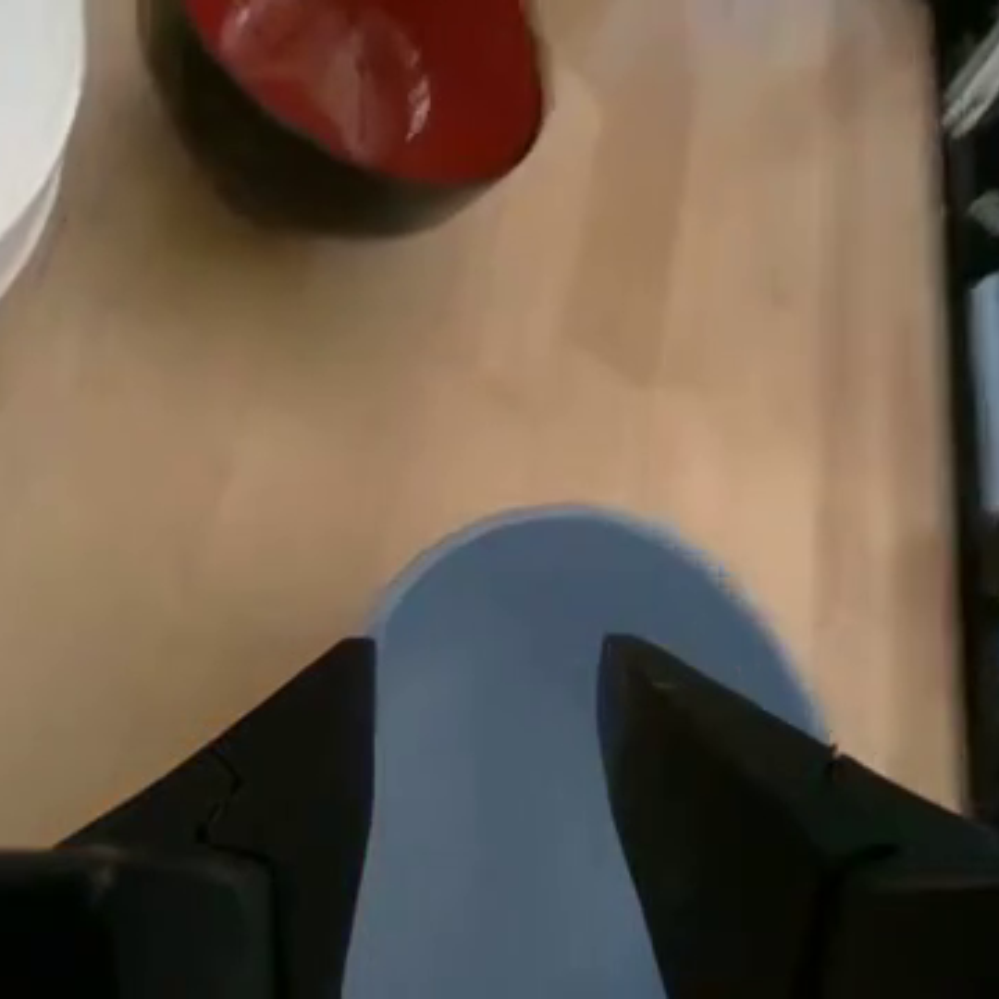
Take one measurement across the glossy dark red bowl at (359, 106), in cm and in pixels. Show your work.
Real span ≈ 9.7 cm
Edges: (173, 117), (542, 117)
Apparent span = 542 − 173 = 369 px
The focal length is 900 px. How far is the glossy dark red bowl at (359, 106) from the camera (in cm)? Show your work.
Distance = focal length × real span / apparent span = 900 × 9.7 / 369 = 23.7 cm
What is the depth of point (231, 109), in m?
0.21
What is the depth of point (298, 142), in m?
0.21
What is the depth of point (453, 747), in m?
0.24
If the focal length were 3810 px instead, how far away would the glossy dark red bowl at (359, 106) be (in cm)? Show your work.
Distance = focal length × real span / apparent span = 3810 × 9.7 / 369 = 100.2 cm
